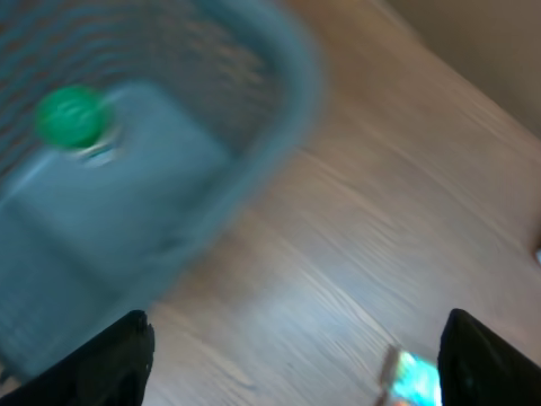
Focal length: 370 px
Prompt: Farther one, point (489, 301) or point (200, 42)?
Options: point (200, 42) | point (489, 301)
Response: point (489, 301)

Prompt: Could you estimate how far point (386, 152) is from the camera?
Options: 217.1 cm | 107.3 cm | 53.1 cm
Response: 53.1 cm

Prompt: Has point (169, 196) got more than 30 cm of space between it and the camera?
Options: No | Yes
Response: Yes

